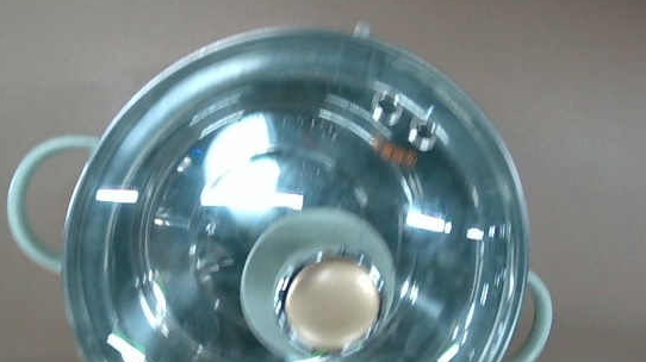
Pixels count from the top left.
> In screen terms, is the lid up or down from the tan knob? Return JSON.
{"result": "up"}
> Is the gripper opening of 5.9 cm wide enough to fit around the tan knob? Return JSON.
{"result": true}
